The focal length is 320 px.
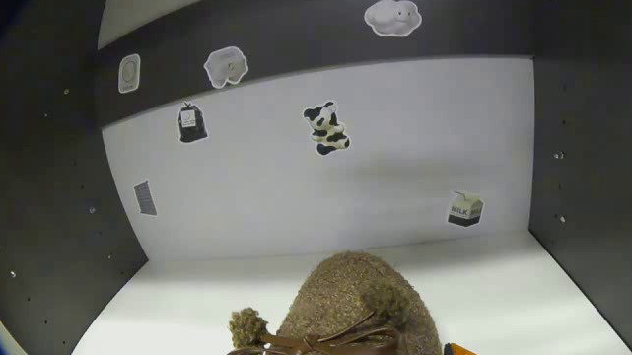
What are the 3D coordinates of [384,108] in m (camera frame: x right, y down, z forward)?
(0.059, -0.071, 0.276)

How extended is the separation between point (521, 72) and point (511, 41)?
36 mm

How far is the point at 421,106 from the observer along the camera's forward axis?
269mm

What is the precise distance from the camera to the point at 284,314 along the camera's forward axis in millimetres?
264

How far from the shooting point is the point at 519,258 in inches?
10.02

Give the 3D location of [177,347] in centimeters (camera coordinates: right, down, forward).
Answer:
(-14.5, 16.6, 23.2)

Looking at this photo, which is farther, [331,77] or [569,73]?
[331,77]

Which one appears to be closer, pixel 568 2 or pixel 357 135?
pixel 568 2

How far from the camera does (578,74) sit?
0.165 meters

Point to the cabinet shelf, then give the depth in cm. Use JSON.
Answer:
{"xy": [179, 348], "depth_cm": 23.1}

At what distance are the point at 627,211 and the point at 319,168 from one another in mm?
266

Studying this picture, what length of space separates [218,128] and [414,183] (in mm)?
210

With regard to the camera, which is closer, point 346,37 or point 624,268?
point 624,268

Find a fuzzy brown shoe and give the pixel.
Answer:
(342, 337)

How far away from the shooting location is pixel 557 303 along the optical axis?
7.08 inches

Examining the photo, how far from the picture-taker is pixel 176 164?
1.095 ft

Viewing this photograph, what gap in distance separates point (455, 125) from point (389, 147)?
66mm

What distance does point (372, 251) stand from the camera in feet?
1.084

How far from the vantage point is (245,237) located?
13.95 inches
